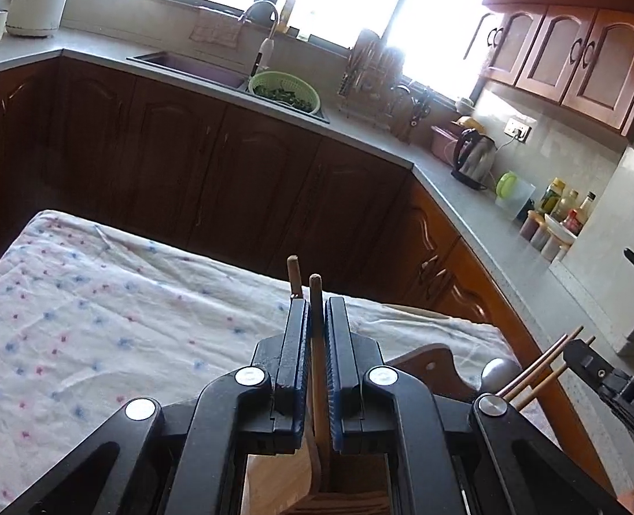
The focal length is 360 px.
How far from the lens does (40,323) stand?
27.4 centimetres

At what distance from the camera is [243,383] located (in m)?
0.076

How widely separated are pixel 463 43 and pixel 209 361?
1.933m

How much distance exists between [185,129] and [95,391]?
1089 millimetres

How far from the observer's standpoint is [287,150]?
122.7 centimetres

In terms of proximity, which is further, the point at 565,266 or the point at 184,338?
the point at 565,266

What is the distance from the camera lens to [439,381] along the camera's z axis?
0.219 m

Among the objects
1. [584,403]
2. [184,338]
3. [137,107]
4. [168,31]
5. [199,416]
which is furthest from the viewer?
[168,31]

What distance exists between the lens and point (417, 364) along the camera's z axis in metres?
0.207

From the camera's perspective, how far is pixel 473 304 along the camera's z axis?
817 mm

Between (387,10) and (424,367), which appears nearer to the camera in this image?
(424,367)

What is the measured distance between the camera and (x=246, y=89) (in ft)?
4.178

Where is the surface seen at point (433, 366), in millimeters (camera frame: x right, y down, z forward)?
(73, 70, 211)

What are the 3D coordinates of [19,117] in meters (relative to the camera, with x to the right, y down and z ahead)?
(-1.017, -0.438, 0.826)

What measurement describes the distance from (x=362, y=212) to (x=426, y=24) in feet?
3.946

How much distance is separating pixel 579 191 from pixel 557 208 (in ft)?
0.370

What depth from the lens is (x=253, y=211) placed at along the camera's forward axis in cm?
135.2
